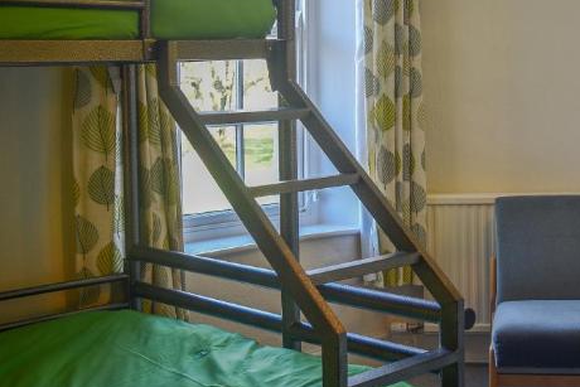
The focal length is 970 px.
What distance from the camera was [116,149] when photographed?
11.4 feet

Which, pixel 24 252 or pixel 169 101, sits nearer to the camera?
pixel 169 101

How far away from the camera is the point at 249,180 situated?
437 cm

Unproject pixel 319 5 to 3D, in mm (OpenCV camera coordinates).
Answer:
(137, -873, 4457)

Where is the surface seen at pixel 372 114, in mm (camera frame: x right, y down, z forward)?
(367, -352, 4263)

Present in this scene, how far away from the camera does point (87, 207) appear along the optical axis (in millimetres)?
3443

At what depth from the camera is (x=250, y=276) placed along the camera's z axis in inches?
105

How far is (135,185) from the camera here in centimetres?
343

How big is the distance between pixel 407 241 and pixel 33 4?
111 centimetres

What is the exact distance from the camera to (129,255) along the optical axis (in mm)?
3402

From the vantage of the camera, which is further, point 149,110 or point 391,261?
point 149,110

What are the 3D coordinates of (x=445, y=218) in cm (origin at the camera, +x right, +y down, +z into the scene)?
(72, 12, 443)

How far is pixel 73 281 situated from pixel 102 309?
0.50ft

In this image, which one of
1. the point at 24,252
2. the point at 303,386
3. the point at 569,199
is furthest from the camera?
the point at 569,199

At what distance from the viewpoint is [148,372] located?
269 centimetres

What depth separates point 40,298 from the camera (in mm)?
3461

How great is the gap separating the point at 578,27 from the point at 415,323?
1.59 meters

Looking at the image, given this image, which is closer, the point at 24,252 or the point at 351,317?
the point at 24,252

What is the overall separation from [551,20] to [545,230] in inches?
40.8

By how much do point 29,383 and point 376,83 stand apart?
7.08 feet

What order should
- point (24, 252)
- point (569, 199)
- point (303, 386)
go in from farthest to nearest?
1. point (569, 199)
2. point (24, 252)
3. point (303, 386)

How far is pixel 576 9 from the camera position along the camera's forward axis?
4.43m

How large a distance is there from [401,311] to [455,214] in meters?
2.00
